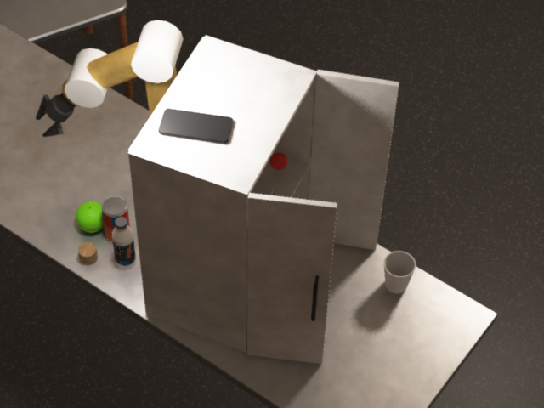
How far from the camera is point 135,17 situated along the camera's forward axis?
5004mm

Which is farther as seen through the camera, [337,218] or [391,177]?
[391,177]

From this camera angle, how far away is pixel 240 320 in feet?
10.158

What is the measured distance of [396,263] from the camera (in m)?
3.313

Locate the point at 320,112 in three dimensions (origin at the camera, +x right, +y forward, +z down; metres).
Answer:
(0.112, 3.021, -0.213)

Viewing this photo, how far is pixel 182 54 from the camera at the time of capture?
488.6 centimetres

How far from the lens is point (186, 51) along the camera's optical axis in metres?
4.897

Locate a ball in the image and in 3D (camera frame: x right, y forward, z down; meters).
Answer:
(278, 161), at (0.015, 3.113, -0.103)

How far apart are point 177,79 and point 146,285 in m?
0.547

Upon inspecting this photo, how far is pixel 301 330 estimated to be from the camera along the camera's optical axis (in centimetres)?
307.3

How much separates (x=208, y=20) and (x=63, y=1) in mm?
765

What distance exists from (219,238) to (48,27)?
170.8cm

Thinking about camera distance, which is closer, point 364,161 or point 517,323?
point 364,161

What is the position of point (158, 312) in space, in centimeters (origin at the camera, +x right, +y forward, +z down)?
(-28.3, 323.1, 27.0)

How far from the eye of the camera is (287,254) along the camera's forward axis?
9.314ft

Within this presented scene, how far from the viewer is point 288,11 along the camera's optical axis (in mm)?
5040

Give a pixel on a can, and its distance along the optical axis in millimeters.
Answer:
(112, 212), 3306 millimeters

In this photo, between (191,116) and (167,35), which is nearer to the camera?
(191,116)

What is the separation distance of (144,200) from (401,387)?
0.797 meters
